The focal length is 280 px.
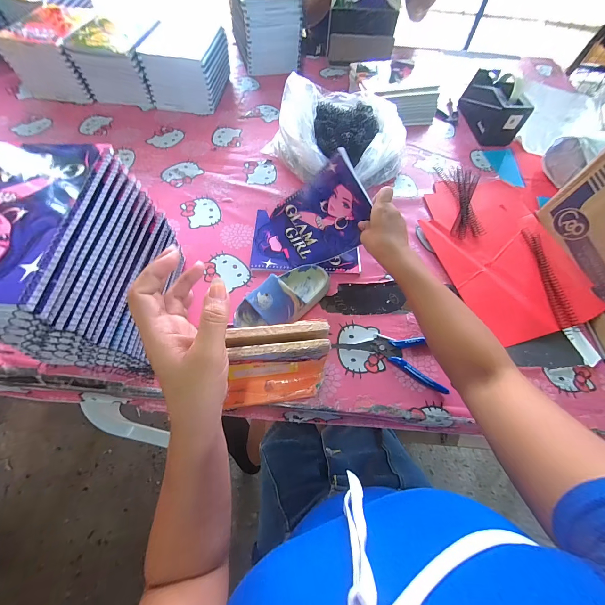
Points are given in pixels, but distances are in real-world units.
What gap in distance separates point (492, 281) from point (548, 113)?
0.834 meters

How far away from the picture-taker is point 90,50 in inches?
24.81

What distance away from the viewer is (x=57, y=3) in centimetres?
75.9

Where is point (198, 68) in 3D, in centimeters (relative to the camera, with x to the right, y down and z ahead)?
(-24.4, -54.6, 64.8)

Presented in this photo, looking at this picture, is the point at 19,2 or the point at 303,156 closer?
the point at 303,156

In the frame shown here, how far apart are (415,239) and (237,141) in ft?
1.584

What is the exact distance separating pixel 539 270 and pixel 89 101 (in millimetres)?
1122

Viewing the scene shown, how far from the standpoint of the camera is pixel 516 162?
68.3 centimetres

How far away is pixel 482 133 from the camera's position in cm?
69.4

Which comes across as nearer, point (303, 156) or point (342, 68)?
point (303, 156)

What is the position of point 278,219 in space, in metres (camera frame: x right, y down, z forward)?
(-0.047, -0.161, 0.536)

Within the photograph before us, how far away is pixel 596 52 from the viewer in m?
1.495

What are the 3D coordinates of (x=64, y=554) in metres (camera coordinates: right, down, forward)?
(-0.858, 0.909, 1.003)

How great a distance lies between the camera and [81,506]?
100.2cm

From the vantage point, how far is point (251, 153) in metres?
0.655

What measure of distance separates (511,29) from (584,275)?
1.664m

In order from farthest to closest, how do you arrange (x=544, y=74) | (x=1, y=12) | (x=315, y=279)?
1. (x=544, y=74)
2. (x=1, y=12)
3. (x=315, y=279)

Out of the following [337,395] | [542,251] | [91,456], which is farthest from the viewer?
[91,456]

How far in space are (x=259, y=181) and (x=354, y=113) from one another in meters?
0.267

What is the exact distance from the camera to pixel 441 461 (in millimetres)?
1105

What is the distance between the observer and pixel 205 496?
241 millimetres

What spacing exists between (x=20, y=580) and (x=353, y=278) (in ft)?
5.103

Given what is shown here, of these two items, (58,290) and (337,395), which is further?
(337,395)
